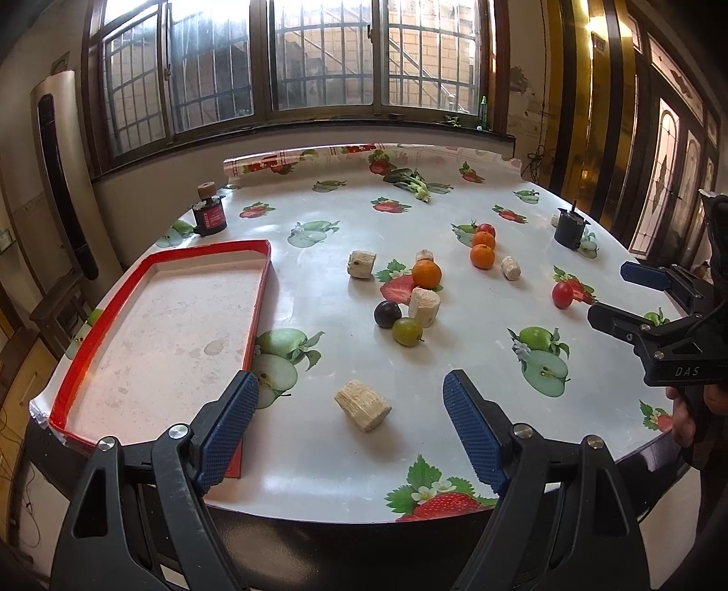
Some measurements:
Operator: If you number the objects in this photo along a horizontal line so that the cork lid gets a larger number than the green grape at (408,329), do you start counting from the right or left?
Robot: right
Operator: With focus locked on the cork lid, does the green grape at (408,329) sit in front of the focus or behind the focus?
Robot: in front of the focus
Operator: To tow the cork lid closer to the centre of the photo, which side of it should the rope be tied to, right or left?
Robot: right
Operator: In OpenGL-style texture coordinates with v = 0 at the bottom of the image, which has the smaller v, the cork lid or the green grape at (408,329)?
Robot: the green grape
